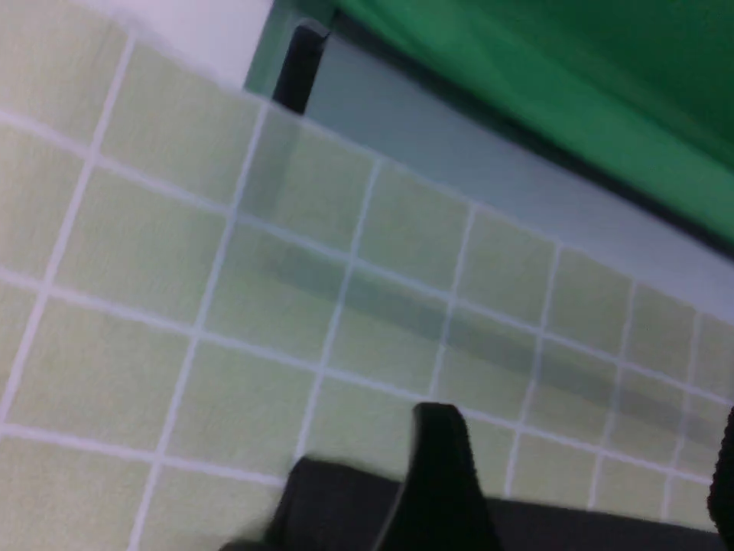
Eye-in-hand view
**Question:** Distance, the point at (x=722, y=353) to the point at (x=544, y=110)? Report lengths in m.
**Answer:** Approximately 0.165m

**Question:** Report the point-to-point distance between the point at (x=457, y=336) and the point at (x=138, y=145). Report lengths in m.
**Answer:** Approximately 0.137m

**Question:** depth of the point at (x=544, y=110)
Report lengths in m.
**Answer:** Approximately 0.277m

